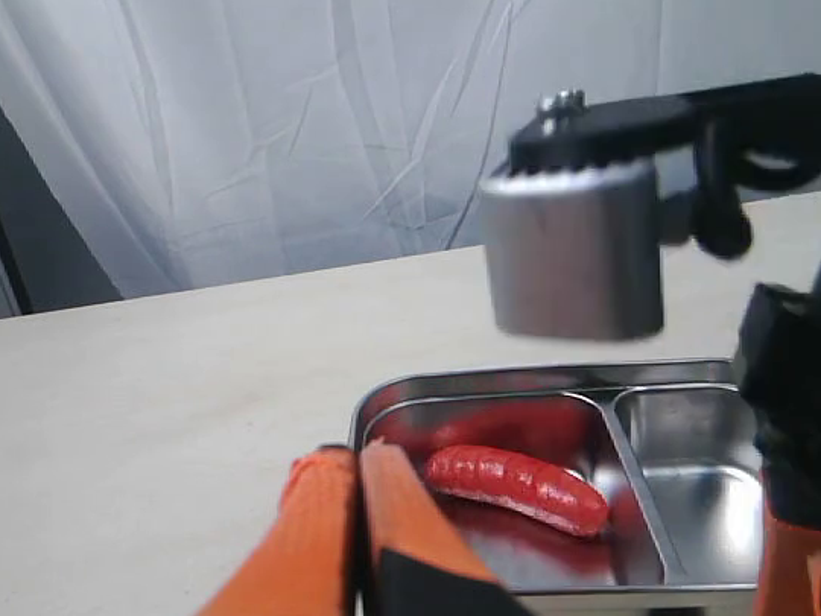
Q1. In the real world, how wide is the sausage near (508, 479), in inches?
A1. 1.1 in

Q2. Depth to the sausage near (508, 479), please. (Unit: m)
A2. 0.387 m

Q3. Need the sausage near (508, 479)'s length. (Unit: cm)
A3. 9.3 cm

